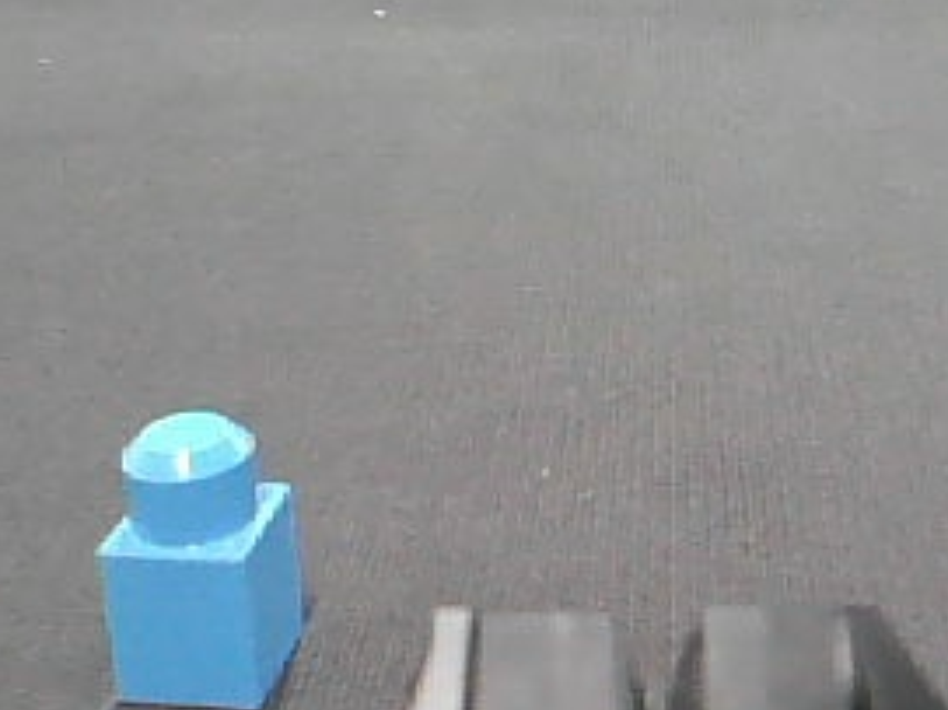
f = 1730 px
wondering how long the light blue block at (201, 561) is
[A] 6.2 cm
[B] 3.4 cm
[A]
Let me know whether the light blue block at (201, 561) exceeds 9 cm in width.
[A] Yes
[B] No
[B]
